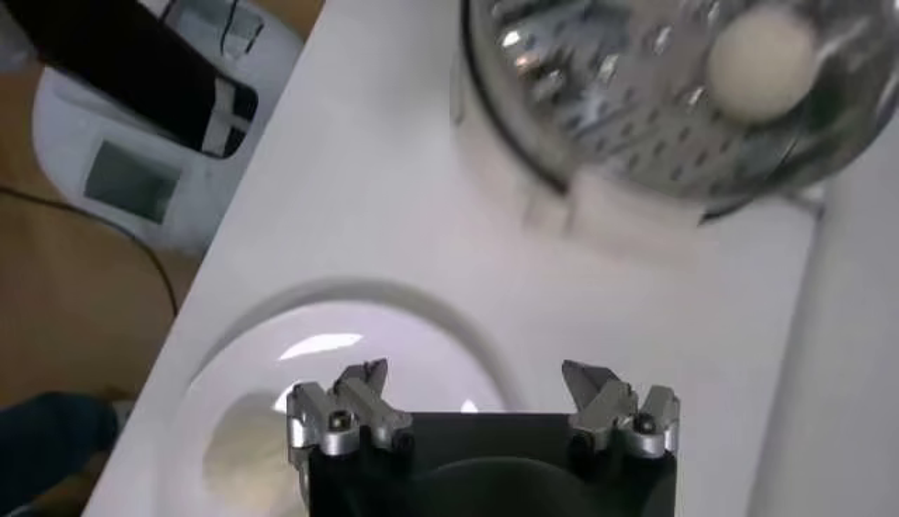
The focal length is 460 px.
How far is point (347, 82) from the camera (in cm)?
47.6
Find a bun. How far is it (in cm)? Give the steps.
Position in the image: (760, 58)
Endpoints: (726, 29), (798, 100)
Apparent size = sqrt((798 - 726)**2 + (100 - 29)**2) = 101 px
Actual size ~ 7.3 cm
Depth = focal length * actual size / apparent size = 460 * 7.3 / 101 = 33.2 cm
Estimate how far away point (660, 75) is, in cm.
35.4
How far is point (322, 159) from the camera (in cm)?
46.3
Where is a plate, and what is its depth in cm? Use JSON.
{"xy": [350, 344], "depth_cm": 43.2}
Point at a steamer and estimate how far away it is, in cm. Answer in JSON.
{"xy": [632, 128], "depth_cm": 34.7}
